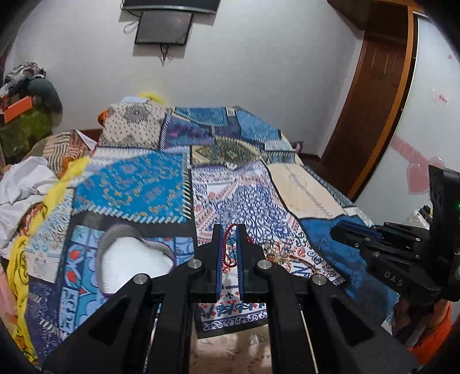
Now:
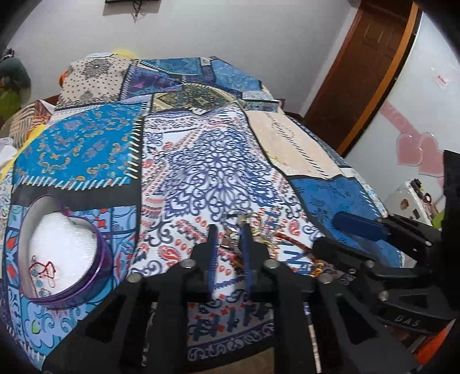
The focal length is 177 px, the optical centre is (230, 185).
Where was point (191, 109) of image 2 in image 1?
[225, 164]
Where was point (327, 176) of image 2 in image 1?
[331, 216]
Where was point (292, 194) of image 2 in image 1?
[301, 231]
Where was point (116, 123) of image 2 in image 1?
[167, 173]
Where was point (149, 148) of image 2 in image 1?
[197, 196]
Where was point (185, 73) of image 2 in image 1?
[213, 123]
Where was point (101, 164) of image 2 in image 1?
[160, 205]
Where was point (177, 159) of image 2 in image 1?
[221, 206]
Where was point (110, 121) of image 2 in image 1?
[161, 170]
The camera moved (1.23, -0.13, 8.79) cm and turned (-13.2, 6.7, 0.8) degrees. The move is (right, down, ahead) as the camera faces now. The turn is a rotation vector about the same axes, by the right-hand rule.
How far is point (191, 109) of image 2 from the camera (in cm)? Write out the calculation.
Match in image 1: (225, 164)
Lens distortion: too large to triangulate
Depth by eye ≈ 29.8 cm
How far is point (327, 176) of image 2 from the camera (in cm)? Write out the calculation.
Match in image 1: (331, 216)
Lens distortion: too large to triangulate
Depth by eye ≈ 24.9 cm
